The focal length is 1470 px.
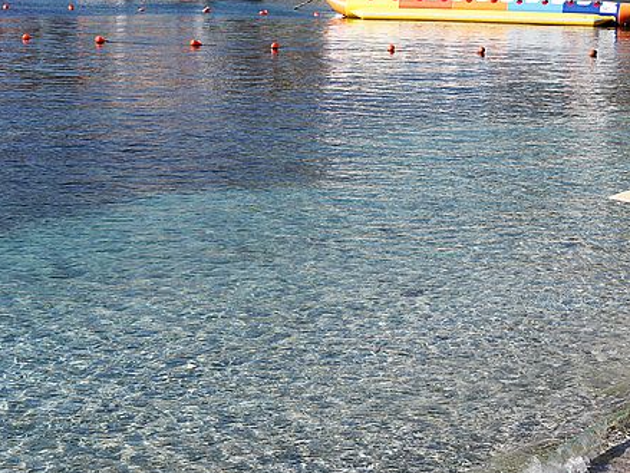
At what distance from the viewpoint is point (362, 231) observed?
16565 mm

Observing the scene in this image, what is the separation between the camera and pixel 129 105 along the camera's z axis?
93.3 ft

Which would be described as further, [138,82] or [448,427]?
[138,82]

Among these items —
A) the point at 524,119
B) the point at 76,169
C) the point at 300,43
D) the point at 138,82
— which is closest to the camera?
the point at 76,169

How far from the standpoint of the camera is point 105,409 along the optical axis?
1078cm

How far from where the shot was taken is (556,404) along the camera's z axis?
10.7m

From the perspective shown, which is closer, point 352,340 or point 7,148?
point 352,340

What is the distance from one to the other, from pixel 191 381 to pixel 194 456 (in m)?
1.64

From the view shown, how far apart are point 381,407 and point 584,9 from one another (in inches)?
1366

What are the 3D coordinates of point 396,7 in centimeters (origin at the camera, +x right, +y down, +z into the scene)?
(261, -729, 4678)

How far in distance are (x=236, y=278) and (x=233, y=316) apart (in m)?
1.38

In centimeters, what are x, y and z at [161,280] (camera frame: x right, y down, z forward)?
(-149, 43, 1444)

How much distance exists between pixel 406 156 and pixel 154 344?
10082mm

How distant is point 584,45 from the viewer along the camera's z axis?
131 ft

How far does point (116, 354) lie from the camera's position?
1209cm

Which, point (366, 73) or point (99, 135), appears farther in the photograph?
point (366, 73)

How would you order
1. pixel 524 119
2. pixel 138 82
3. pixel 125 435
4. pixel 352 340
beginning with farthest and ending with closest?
1. pixel 138 82
2. pixel 524 119
3. pixel 352 340
4. pixel 125 435

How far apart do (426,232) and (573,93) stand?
47.0ft

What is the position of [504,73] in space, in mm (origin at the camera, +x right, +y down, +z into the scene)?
(4365, -3759, 33719)

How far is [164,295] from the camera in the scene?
45.4 feet

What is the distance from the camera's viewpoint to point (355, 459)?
968cm

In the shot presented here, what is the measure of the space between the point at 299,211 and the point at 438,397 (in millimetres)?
7198

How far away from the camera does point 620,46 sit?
130 feet
